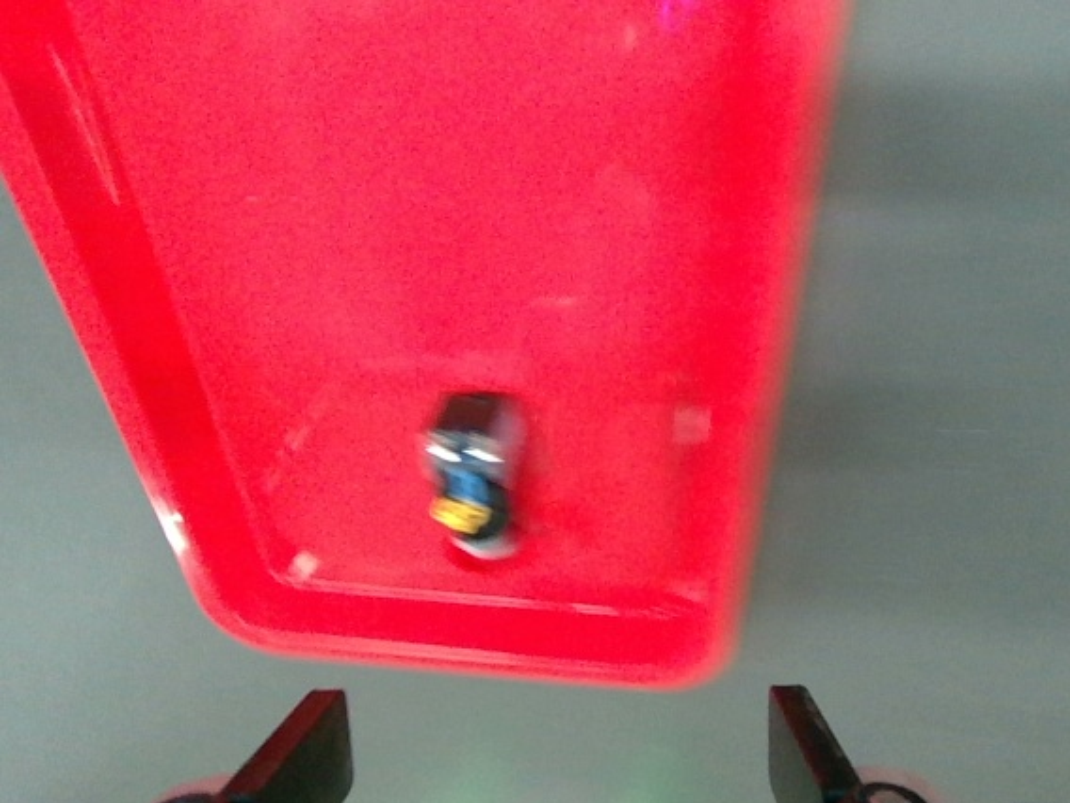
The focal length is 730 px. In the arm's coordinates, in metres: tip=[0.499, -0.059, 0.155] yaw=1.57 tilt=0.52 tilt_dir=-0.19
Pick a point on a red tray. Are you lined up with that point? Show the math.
Red tray: pixel (315, 217)
Going straight down, the gripper lands at: (623, 390)
Gap right in the picture ≈ -0.114 m
Gap up in the picture ≈ 0.069 m
Picture right, in the arm's axes = (cos(yaw), sin(yaw)) = (cos(1.57), sin(1.57)) = (0.001, 1.000)
Picture up, in the arm's axes = (-sin(yaw), cos(yaw)) = (-1.000, 0.001)
Move = gap right × picture right + gap up × picture up = -0.114 × (0.001, 1.000) + 0.069 × (-1.000, 0.001) = (-0.069, -0.114) m
New position = tip + move = (0.499, -0.059) + (-0.069, -0.114) = (0.430, -0.173) m
Length of the move = √((-0.069)² + (-0.114)²) = 0.133 m
Lined up (within 0.02 m)? 0.133 ≥ 0.02, so no
